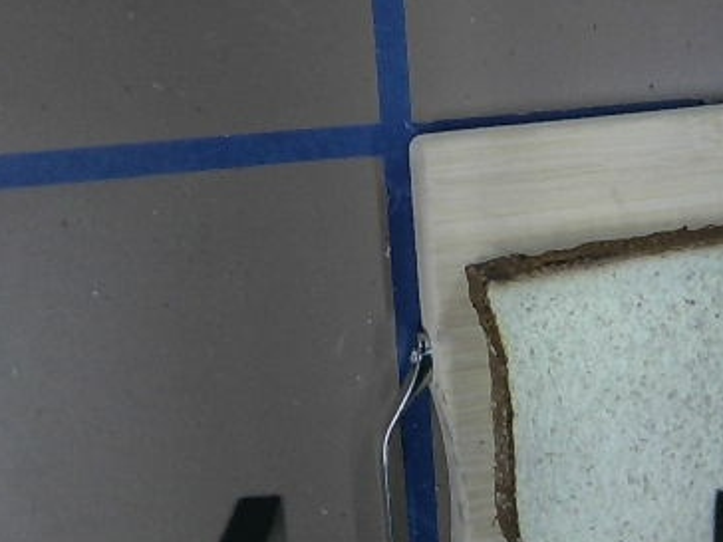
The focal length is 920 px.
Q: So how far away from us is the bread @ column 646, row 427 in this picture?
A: 29.4 cm
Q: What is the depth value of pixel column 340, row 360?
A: 30.0 cm
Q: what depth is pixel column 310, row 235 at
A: 29.0 cm
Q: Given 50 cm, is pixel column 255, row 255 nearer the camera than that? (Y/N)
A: Y
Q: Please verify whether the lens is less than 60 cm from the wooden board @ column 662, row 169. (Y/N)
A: Y
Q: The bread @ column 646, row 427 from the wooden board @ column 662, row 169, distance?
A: 8.3 cm
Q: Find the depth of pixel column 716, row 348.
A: 29.0 cm
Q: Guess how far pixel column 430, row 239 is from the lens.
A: 28.4 cm
